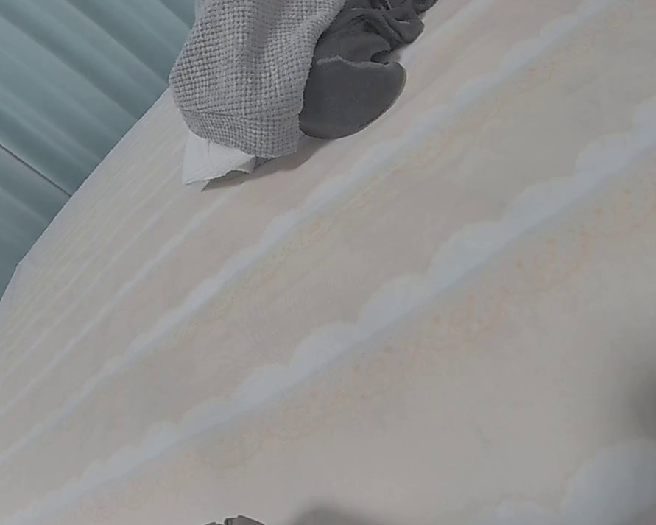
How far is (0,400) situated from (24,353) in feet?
0.24

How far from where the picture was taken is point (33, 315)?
471 millimetres

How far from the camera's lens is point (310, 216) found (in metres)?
0.18

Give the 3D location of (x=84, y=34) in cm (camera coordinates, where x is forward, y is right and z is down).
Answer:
(103.6, -75.3, -81.1)

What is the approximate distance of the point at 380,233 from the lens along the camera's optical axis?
0.15 metres

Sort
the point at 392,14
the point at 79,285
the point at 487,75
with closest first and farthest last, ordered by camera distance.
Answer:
the point at 487,75
the point at 392,14
the point at 79,285

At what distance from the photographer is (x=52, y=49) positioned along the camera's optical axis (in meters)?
1.01

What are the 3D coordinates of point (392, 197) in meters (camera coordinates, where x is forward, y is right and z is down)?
(0.161, 0.026, -0.026)

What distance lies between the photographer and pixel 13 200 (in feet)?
3.98

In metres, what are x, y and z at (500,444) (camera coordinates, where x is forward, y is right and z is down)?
(0.085, 0.043, 0.041)

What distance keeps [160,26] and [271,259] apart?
52.27 inches

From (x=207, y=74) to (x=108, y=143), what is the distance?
1.33m

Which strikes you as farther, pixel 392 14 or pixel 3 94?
pixel 3 94

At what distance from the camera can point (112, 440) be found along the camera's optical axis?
0.537ft

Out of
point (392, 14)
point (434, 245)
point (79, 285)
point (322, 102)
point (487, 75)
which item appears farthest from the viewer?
point (79, 285)

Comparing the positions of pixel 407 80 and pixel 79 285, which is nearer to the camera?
pixel 407 80

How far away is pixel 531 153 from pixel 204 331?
158 millimetres

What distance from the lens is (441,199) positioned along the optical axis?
145mm

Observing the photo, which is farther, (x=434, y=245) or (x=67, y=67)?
(x=67, y=67)

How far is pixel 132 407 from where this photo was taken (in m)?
0.17

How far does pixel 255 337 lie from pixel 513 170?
11.6cm

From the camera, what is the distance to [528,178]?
0.422ft

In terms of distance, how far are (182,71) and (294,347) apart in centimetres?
16.7
